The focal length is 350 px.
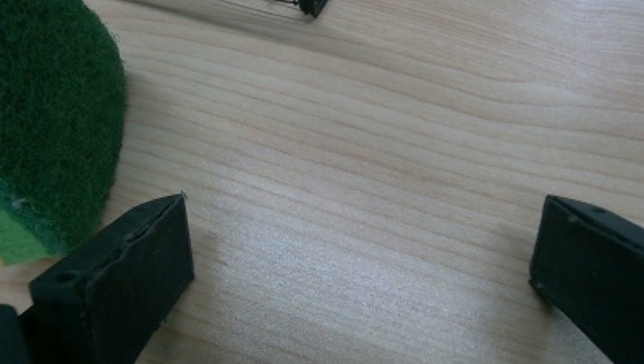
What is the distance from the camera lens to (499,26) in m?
0.138

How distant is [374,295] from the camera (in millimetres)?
93

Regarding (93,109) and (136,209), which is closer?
(136,209)

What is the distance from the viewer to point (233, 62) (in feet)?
0.432

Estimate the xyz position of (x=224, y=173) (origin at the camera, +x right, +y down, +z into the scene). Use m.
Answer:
(-0.031, -0.002, 0.111)

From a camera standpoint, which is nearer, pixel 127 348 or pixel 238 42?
pixel 127 348

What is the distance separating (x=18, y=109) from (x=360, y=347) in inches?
3.69

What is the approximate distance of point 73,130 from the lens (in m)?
0.091

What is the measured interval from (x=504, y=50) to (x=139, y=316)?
0.471ft

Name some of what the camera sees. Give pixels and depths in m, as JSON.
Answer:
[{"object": "sponge", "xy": [42, 112], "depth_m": 0.081}]

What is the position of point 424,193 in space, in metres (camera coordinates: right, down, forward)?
(0.031, 0.003, 0.106)

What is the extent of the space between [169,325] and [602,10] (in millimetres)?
194

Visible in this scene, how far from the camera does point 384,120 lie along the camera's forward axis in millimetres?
118

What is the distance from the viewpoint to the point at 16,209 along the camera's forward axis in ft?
0.247

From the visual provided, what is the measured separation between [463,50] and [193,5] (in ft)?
0.363

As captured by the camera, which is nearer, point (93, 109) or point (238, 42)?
point (93, 109)

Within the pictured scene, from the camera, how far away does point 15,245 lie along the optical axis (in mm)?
84

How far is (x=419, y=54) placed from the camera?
132 millimetres
